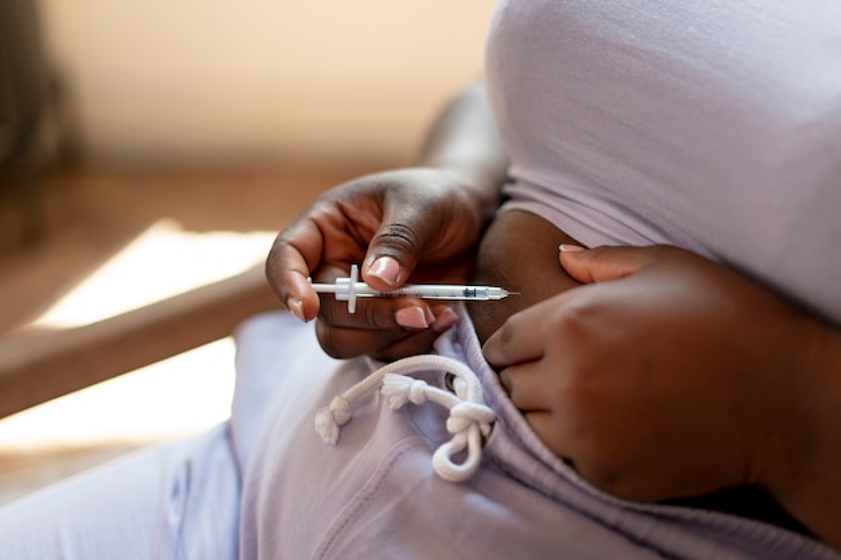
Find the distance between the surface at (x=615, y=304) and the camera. roughly 688 mm
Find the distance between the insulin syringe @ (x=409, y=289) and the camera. roughly 805 mm
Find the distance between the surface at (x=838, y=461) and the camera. roughly 681 mm
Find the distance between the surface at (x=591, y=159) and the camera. roughly 797 mm
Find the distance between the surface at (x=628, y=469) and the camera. roughly 680 mm
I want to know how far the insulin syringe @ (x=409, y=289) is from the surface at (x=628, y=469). roughly 184 mm
